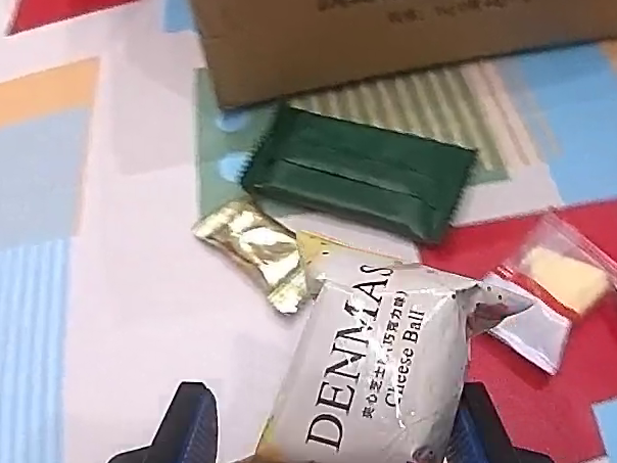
Taking the dark green packet as reference, the gold wrapper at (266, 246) appears on the left side in the photo.
Vertical direction of the dark green packet from the gold wrapper in the frame: up
